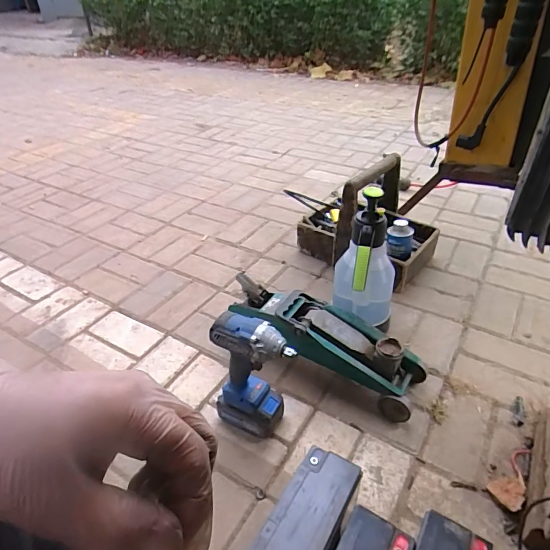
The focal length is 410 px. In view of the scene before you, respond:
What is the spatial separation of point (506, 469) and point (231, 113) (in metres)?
2.20

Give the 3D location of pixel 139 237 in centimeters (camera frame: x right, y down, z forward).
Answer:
(-43.5, -12.0, 130.3)

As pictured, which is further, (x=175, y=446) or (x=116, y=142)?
(x=116, y=142)

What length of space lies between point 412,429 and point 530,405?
0.803ft

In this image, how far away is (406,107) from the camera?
2578 mm

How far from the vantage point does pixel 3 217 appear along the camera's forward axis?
145.4cm

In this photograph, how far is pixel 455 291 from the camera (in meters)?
1.08

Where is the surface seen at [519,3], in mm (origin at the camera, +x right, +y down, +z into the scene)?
(346, -384, 574)

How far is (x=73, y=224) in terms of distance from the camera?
140.7 cm

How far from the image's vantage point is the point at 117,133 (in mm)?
2114

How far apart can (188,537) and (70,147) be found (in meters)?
2.18

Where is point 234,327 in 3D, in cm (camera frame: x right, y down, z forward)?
(-6.5, 8.2, 64.1)

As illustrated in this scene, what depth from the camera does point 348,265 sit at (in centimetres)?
88.2

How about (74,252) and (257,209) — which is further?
(257,209)

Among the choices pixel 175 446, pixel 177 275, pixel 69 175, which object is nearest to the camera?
pixel 175 446

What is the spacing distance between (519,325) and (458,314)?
136 mm

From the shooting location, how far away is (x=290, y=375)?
862 mm

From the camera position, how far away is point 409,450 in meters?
0.72

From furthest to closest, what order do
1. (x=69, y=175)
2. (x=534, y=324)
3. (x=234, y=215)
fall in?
(x=69, y=175)
(x=234, y=215)
(x=534, y=324)

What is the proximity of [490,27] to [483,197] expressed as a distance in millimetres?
1007

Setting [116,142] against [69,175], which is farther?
[116,142]

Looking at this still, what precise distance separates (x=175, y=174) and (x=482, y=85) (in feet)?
4.14

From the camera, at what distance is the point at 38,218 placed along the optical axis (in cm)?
143.4
